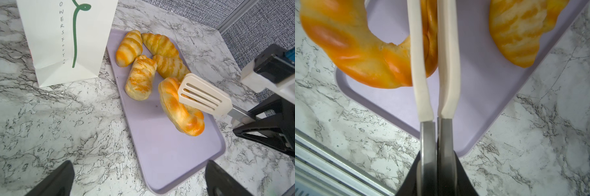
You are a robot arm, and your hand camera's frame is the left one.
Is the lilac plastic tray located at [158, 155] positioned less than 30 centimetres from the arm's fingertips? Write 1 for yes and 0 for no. 1
